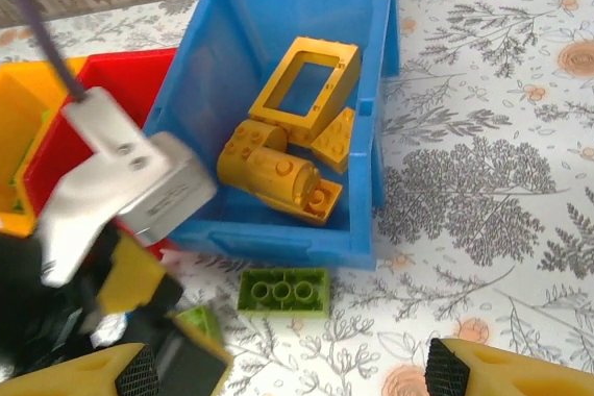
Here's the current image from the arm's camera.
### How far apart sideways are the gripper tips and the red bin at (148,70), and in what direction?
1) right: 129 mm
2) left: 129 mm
2

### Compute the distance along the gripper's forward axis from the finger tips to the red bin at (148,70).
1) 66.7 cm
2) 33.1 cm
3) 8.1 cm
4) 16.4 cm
2

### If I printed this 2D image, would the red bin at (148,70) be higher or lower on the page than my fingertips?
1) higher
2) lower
1

